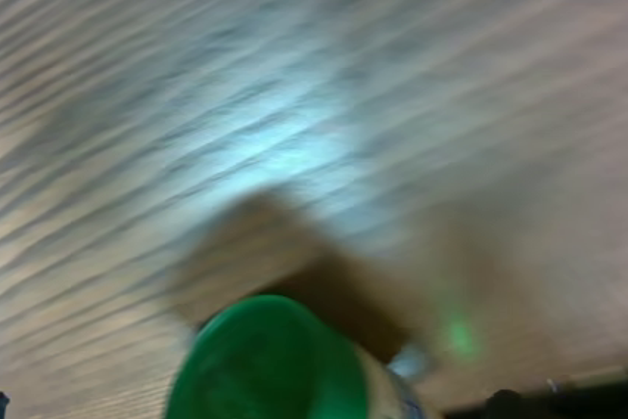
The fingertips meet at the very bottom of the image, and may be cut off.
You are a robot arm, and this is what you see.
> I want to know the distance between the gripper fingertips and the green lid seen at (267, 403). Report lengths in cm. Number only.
4
